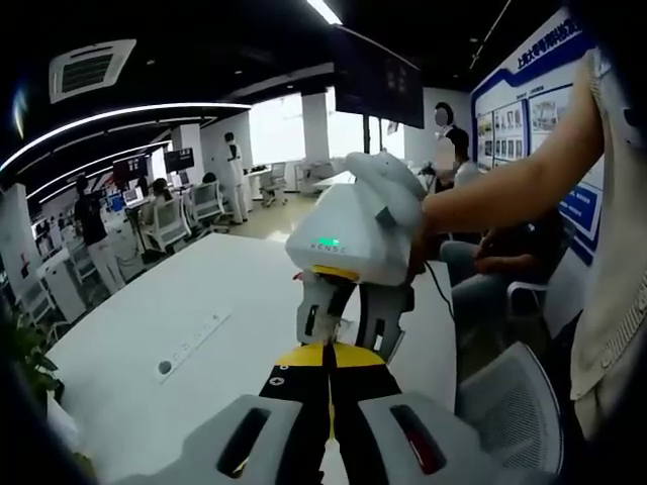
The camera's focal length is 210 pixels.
Question: What's the depth to point (203,126)? (Unit: cm) Number only.
Answer: 539.4

Question: Estimate the distance from the camera to point (483,114). (Unit: cm) Number only.
Answer: 245.3

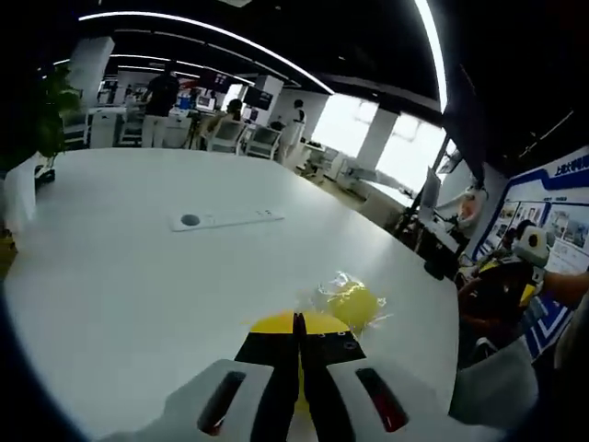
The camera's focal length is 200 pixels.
Question: What's the depth to point (375,97)? (Unit: cm) Number only.
Answer: 414.9

Question: Estimate the distance from the camera to point (213,84). (Unit: cm) Number only.
Answer: 236.7

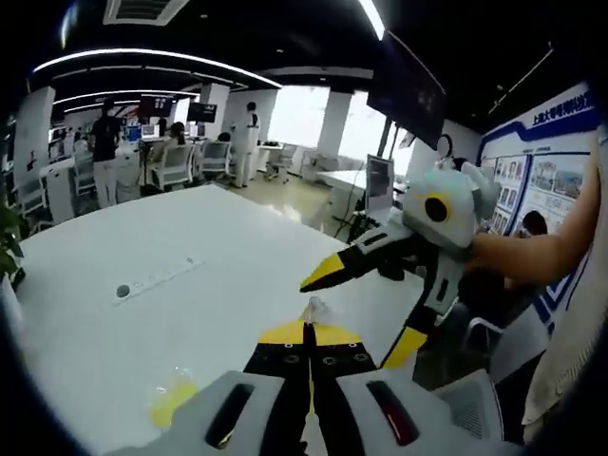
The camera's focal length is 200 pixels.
Question: What's the depth to point (236,359)? (Unit: cm) Number only.
Answer: 27.6

Question: Estimate the distance from the camera to point (352,385). (Unit: cm) Number only.
Answer: 4.8

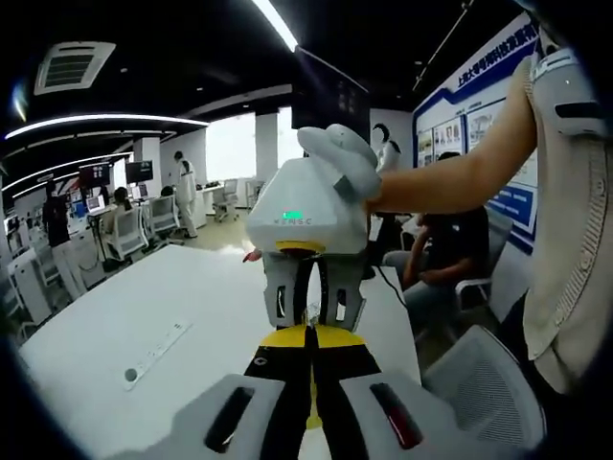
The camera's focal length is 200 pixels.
Question: What's the depth to point (229,150)? (Unit: cm) Number only.
Answer: 490.8

Question: Estimate the distance from the camera to point (170,223). (Unit: cm) Number only.
Answer: 261.3

